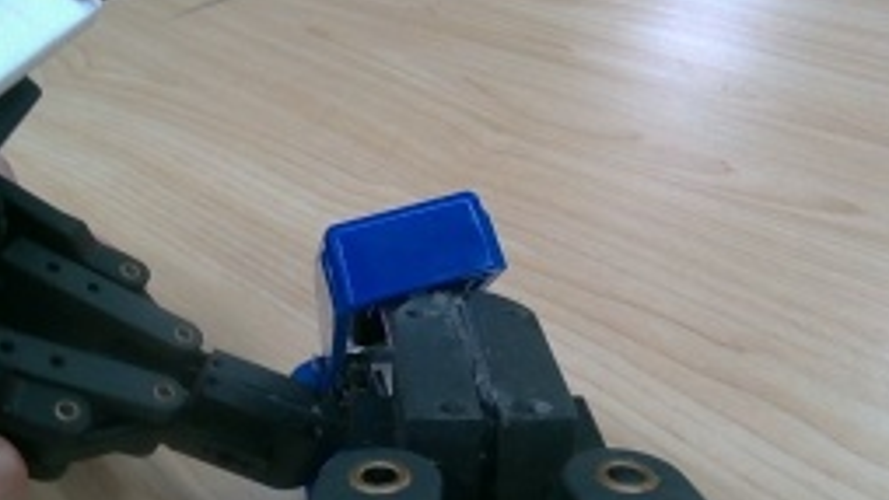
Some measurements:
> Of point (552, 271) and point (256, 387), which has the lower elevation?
Point (552, 271) is lower.
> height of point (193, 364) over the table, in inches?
Its height is 1.9 inches.
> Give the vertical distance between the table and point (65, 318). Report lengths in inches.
Its height is 2.6 inches.
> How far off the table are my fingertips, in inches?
I'd estimate 3.7 inches.
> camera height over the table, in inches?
The camera is at 6.9 inches.
